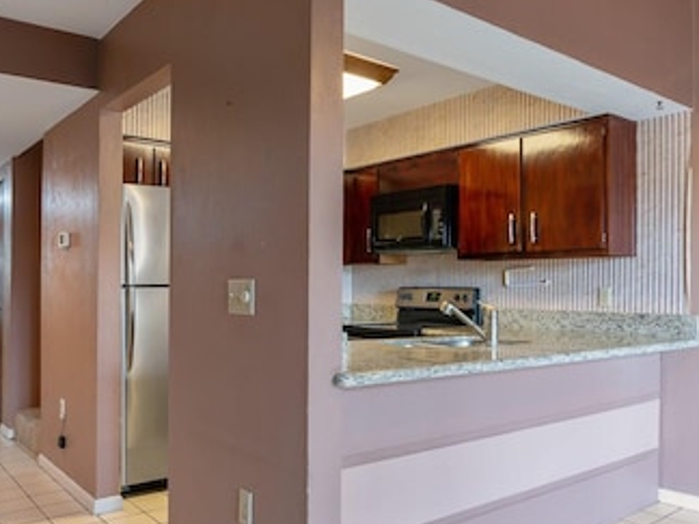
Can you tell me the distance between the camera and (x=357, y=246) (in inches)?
194

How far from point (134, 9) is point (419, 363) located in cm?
204

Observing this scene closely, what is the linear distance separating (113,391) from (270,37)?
2.11 metres

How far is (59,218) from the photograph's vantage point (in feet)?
12.2

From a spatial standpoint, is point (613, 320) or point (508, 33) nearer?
point (508, 33)

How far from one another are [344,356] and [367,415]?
0.22 meters

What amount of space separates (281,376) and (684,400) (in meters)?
2.46

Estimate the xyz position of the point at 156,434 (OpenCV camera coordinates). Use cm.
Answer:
(-109, 98, 348)

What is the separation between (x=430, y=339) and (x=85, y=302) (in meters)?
1.86

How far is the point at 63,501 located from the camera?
10.8 ft

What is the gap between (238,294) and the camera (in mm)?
2078

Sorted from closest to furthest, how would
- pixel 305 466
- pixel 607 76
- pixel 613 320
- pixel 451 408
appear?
pixel 305 466
pixel 451 408
pixel 607 76
pixel 613 320

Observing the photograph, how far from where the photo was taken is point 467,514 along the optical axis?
7.71 feet

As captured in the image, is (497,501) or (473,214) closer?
(497,501)

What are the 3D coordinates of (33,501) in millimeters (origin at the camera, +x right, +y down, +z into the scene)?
(-1696, 1287, 3274)

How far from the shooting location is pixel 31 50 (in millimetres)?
3030

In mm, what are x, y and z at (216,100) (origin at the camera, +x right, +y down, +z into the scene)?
(-475, -571, 2252)

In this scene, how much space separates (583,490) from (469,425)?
3.07ft

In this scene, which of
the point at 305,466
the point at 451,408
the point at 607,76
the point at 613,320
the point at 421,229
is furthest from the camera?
the point at 421,229

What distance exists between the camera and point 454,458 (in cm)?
229

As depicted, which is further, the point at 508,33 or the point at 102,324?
the point at 102,324

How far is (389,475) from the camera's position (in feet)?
6.80

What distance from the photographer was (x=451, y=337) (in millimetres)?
3451
